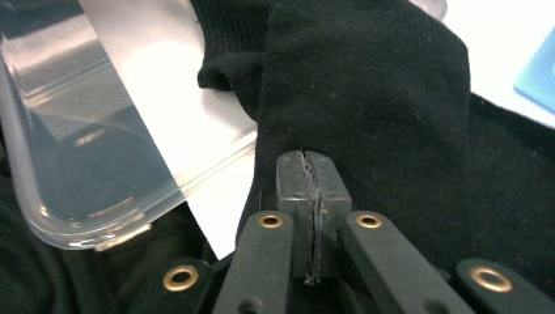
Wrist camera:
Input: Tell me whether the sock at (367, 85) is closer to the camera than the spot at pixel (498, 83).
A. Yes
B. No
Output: A.
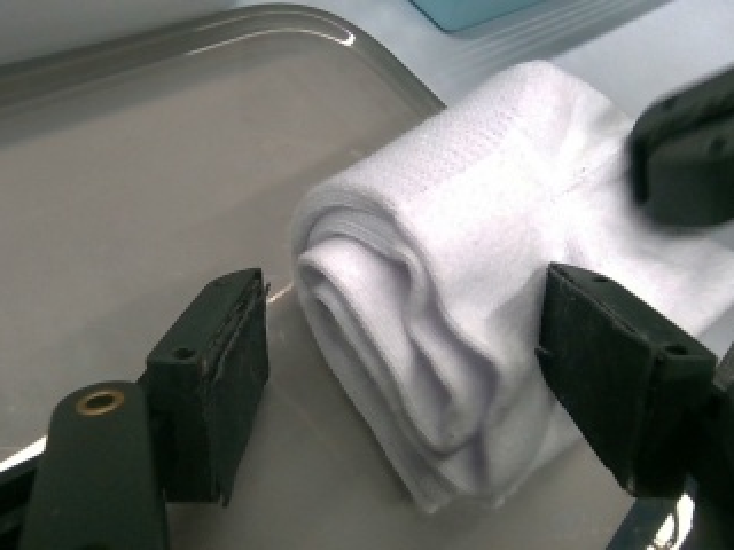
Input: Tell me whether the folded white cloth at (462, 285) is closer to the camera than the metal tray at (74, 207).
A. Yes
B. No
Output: A.
